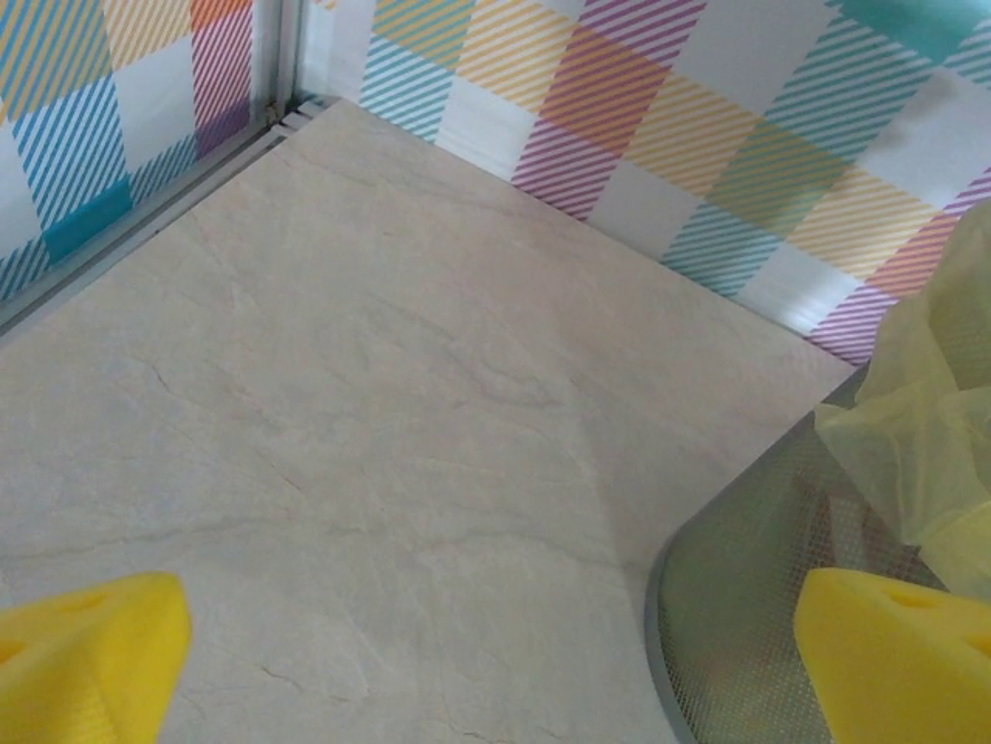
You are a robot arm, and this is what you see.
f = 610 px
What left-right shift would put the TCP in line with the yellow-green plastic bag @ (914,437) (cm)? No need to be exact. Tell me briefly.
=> Close to 14 centimeters right.
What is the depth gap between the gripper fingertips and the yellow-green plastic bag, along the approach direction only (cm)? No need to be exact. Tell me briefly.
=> 10 centimeters ahead.
